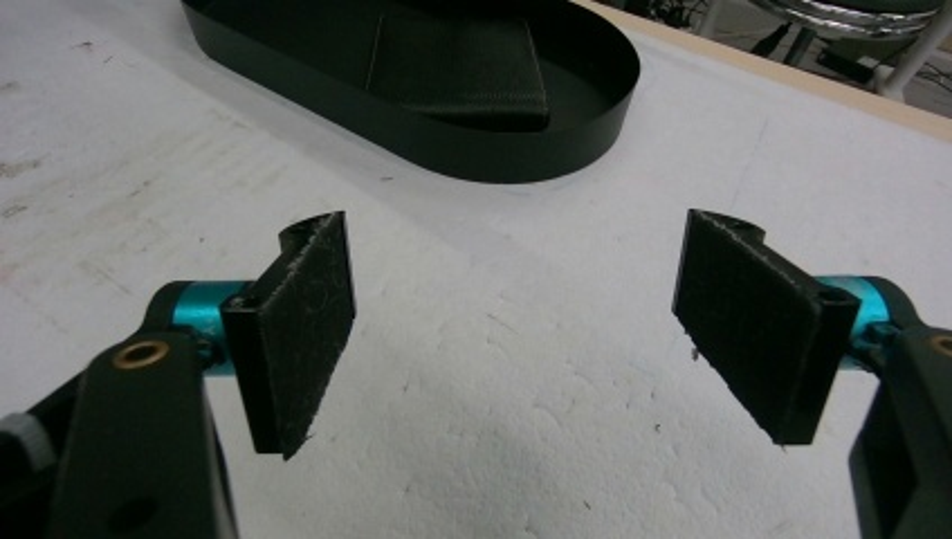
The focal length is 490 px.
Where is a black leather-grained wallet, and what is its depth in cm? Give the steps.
Pixel: (454, 66)
Endpoints: (369, 72), (540, 75)
Apparent size = √((540 - 369)² + (75 - 72)²) = 171 px
True size ≈ 9.4 cm
Depth = focal length · true size / apparent size = 490 · 9.4 / 171 = 26.9 cm
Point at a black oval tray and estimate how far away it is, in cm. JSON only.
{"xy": [308, 46], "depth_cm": 30.9}
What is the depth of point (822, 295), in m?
0.074
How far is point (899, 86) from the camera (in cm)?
142.0
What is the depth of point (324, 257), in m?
0.097
